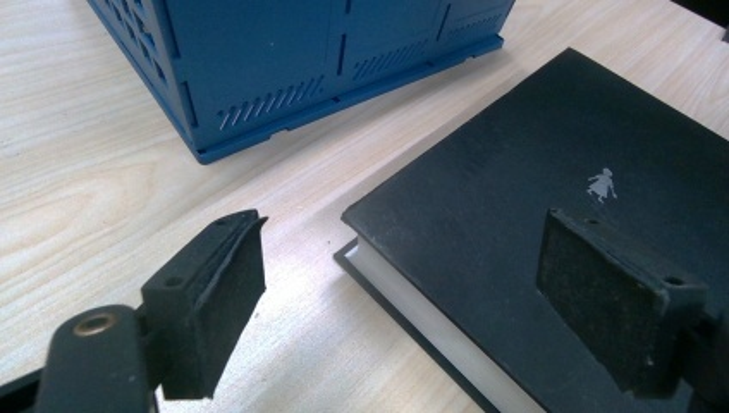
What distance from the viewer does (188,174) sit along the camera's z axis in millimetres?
181

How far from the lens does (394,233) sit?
13.8 cm

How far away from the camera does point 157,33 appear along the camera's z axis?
0.447 feet

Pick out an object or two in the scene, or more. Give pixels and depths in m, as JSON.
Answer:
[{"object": "rack", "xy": [284, 59], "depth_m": 0.176}, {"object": "black cover", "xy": [516, 172], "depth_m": 0.167}]

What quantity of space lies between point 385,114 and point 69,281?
17.7cm

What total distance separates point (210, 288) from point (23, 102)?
19.9 cm

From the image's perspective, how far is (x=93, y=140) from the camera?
0.182 m

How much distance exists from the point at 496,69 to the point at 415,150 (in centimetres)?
12.0

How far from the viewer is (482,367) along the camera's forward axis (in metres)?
0.129

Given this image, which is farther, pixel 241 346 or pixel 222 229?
pixel 241 346

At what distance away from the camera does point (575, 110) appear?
7.99 inches

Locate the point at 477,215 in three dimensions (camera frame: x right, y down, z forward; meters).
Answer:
(0.045, 0.004, 0.149)

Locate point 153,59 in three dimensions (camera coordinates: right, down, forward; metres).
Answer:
(-0.097, -0.068, 0.170)

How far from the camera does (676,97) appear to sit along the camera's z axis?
31.0 centimetres

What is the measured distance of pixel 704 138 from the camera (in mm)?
209

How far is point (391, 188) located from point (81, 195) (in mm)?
137

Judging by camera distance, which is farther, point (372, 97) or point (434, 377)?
point (372, 97)

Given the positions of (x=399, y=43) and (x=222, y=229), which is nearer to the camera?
(x=222, y=229)
